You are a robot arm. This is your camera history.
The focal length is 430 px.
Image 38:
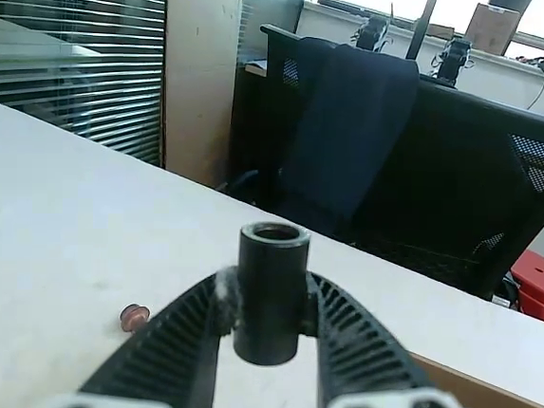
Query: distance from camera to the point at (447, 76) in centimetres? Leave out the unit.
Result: 138.8
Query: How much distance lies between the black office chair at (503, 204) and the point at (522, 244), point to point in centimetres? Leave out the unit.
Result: 10.5
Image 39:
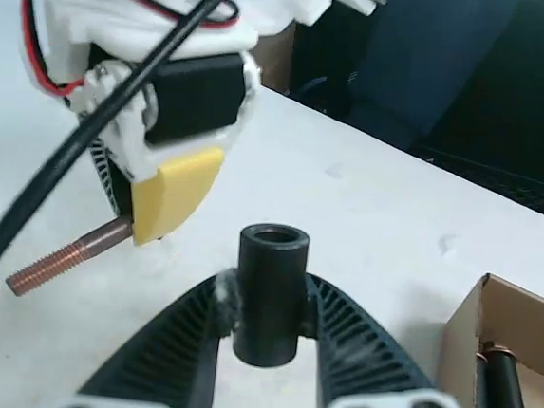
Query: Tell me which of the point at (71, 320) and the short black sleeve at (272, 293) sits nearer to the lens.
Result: short black sleeve at (272, 293)
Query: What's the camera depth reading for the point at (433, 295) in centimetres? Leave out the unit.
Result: 29.3
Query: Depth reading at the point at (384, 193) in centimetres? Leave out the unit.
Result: 37.9
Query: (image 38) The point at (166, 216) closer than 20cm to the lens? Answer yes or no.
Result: no
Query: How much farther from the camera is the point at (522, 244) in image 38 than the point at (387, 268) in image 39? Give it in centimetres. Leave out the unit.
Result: 41.3
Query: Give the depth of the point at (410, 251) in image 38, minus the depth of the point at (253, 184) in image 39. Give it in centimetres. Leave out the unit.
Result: 44.2
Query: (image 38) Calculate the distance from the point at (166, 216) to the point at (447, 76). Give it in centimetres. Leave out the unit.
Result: 124.6
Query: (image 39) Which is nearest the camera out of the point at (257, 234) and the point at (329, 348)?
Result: point at (329, 348)
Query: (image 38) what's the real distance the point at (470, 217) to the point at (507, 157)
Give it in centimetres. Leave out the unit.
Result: 13.0
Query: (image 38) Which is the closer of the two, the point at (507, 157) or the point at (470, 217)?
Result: point at (507, 157)
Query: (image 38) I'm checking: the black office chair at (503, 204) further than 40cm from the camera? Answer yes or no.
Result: yes
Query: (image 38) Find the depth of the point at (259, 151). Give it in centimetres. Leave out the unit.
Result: 74.1
